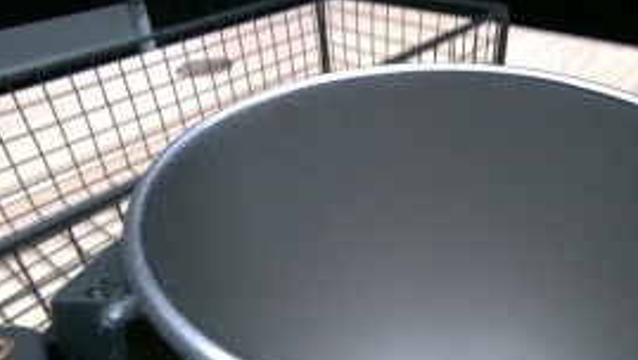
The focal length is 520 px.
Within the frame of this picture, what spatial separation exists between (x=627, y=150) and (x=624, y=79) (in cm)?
36.2

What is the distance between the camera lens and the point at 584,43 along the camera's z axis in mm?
440

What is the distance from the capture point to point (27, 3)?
6.392 feet

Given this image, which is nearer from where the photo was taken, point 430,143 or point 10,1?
point 430,143

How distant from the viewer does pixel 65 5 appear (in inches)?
79.48

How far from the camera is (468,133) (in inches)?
3.11

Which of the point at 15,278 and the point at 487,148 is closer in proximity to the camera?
the point at 487,148

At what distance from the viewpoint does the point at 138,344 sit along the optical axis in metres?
0.070

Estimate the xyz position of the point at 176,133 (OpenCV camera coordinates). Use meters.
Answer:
(-0.094, -0.031, 0.362)

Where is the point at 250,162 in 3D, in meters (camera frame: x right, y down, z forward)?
(-0.010, -0.003, 0.077)

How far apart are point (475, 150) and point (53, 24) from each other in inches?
82.81

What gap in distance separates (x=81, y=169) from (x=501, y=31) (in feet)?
0.851

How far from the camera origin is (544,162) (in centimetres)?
7.4

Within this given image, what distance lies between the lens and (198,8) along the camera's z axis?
8.204 ft

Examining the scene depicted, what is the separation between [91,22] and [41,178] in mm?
1835

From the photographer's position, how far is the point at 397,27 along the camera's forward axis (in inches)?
20.64

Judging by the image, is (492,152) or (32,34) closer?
(492,152)

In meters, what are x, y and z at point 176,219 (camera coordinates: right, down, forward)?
(-0.018, 0.005, 0.067)

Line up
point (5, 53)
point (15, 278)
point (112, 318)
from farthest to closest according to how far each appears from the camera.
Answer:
point (5, 53) > point (15, 278) > point (112, 318)

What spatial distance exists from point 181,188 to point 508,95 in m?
0.050

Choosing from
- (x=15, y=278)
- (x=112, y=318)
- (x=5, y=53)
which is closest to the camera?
(x=112, y=318)

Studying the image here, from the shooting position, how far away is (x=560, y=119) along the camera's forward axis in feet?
0.242
